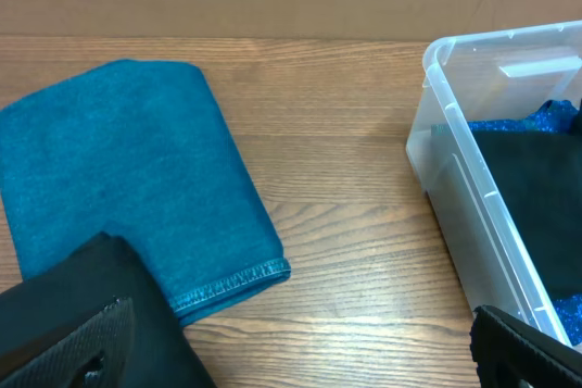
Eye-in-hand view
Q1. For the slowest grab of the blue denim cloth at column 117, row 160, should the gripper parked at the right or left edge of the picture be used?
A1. right

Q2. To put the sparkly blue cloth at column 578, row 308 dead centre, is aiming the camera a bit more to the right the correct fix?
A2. yes

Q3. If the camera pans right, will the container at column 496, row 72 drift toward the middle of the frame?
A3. yes

